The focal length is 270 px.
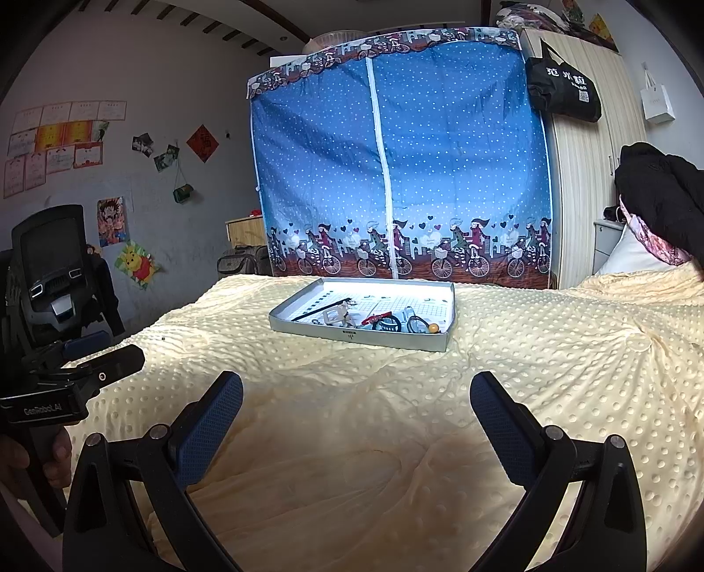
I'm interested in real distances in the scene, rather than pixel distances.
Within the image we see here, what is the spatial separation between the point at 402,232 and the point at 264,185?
853 mm

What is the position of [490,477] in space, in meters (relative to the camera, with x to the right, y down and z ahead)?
(0.114, 0.151, 0.167)

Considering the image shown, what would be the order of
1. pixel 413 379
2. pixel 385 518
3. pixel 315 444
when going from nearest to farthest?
1. pixel 385 518
2. pixel 315 444
3. pixel 413 379

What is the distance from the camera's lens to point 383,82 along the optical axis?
990 millimetres

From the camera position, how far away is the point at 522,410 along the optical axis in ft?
0.238

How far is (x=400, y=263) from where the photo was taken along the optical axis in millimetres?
1262

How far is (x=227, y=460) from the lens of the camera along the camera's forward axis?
208 millimetres

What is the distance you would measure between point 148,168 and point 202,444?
264.1 cm

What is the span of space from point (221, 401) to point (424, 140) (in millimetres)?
1248

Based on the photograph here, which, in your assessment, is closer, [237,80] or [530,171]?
[530,171]

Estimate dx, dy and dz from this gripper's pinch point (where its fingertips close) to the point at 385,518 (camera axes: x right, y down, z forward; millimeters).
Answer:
(23, 129, 21)

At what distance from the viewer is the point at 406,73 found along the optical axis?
0.937 meters

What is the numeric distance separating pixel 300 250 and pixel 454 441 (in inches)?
53.72

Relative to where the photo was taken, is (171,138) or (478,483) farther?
(171,138)

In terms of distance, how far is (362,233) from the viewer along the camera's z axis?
1.272 m

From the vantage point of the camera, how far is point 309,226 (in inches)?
54.66

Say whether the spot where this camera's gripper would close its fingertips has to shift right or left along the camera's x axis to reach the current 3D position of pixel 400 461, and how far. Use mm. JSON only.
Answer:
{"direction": "right", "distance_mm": 41}

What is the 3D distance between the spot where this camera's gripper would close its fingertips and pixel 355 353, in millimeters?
310

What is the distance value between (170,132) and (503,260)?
289.5 cm

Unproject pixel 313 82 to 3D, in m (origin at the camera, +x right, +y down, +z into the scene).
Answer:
(-0.216, -1.157, 1.114)

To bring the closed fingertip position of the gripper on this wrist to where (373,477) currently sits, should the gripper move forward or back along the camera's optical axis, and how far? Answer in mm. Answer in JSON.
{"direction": "forward", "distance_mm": 65}

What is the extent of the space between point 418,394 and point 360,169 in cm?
114.0

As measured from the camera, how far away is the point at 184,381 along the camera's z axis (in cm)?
28.9

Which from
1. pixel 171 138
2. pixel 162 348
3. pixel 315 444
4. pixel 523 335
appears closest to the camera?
pixel 315 444

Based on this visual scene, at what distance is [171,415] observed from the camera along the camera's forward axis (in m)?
0.230

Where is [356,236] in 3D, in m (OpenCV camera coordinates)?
(0.011, -0.291, 1.292)

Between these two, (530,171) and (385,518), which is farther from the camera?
(530,171)
